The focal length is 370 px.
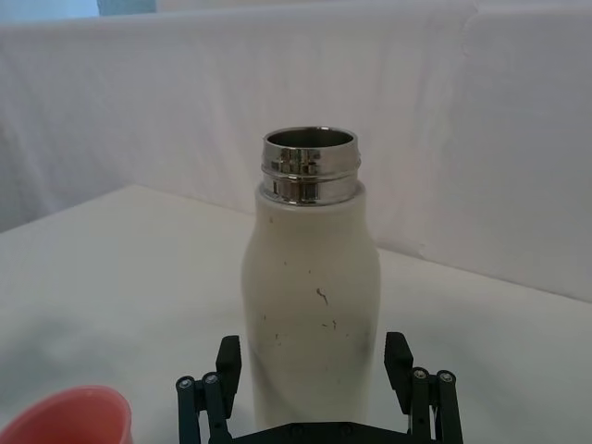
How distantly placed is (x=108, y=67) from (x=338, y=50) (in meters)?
0.445

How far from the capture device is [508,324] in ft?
1.187

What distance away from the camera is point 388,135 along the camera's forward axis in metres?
0.423

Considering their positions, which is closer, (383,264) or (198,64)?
(383,264)

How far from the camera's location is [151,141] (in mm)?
664

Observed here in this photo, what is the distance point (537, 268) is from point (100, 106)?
2.506 feet

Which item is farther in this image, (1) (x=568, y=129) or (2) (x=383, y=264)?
(2) (x=383, y=264)

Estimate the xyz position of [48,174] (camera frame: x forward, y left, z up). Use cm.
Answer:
(93.6, 64.8, 13.9)

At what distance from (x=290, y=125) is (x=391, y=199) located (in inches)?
6.52

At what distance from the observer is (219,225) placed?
59.7 cm

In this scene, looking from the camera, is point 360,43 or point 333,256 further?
point 360,43

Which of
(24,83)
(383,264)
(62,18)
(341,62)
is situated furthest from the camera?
(24,83)

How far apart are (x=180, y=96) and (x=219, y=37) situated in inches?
5.04

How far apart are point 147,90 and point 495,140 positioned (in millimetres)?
532

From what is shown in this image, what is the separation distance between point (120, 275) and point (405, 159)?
1.273ft

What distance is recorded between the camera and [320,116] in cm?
45.9

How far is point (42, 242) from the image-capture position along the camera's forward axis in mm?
571

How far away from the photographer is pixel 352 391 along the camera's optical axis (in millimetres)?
171

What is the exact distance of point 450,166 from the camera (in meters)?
0.401

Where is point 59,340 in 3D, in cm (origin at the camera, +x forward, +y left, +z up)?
(36.9, 24.4, -11.5)

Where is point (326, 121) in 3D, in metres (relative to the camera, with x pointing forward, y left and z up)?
(0.457, -0.035, 0.134)

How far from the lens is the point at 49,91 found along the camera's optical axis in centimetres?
75.7

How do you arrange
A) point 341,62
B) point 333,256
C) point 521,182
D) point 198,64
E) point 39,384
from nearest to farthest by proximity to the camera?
point 333,256 → point 39,384 → point 521,182 → point 341,62 → point 198,64
